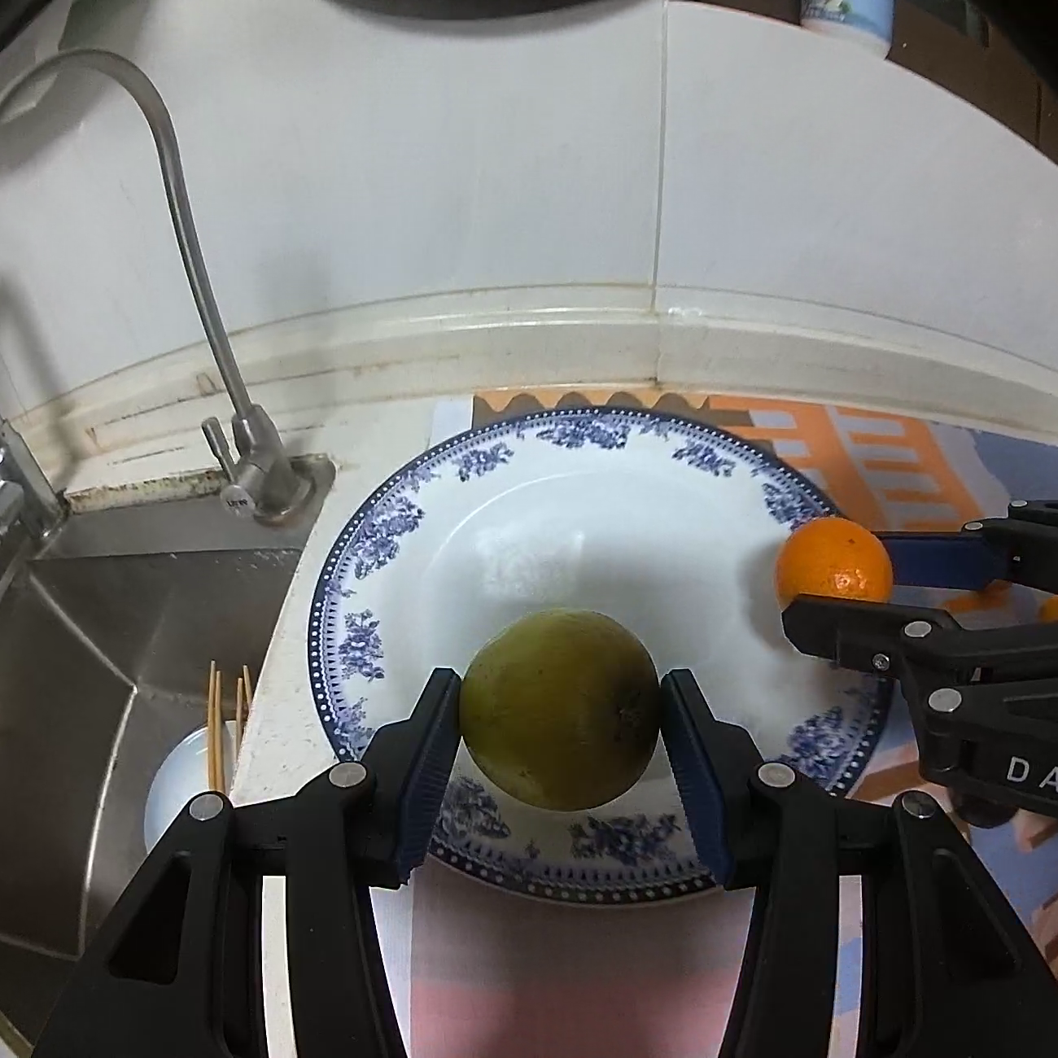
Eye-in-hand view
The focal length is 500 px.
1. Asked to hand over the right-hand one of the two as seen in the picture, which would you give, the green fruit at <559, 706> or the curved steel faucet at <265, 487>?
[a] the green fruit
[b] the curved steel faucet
a
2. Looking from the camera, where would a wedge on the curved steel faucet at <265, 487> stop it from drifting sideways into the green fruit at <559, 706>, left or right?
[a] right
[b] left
a
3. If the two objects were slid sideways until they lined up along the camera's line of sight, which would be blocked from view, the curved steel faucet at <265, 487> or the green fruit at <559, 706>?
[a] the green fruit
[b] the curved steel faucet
b
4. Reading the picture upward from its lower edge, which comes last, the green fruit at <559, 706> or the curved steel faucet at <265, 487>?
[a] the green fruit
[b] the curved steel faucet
b
